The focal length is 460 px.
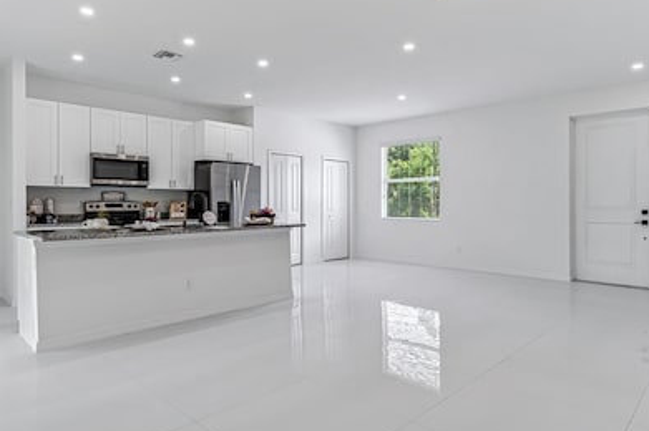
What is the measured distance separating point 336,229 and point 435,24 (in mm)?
5411

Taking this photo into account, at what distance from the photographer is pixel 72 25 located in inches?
157

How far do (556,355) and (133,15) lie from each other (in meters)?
4.38

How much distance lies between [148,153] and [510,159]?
18.0 feet

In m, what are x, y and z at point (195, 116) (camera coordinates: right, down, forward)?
(-2.11, -1.61, 7.28)

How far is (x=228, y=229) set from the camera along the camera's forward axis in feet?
15.5

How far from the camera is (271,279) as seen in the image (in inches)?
208

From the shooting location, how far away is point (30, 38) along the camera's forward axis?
169 inches

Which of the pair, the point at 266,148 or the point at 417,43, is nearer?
the point at 417,43

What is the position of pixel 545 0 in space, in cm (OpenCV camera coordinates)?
(172, -169, 363)

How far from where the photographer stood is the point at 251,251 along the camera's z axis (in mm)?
5093

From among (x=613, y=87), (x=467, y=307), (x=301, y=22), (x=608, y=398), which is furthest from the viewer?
(x=613, y=87)

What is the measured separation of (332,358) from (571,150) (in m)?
5.25

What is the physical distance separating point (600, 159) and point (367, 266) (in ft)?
12.8

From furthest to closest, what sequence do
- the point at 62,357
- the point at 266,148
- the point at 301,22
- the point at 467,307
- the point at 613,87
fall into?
1. the point at 266,148
2. the point at 613,87
3. the point at 467,307
4. the point at 301,22
5. the point at 62,357

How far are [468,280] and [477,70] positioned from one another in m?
3.00

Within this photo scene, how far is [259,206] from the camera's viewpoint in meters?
7.52

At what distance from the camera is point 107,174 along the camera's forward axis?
5939 millimetres

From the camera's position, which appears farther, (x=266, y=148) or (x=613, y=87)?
(x=266, y=148)

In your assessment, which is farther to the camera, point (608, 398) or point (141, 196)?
point (141, 196)

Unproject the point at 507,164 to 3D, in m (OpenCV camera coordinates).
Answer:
(2.85, -0.81, 7.34)

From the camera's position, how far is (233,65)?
5.27 metres

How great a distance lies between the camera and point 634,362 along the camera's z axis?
3.50 metres
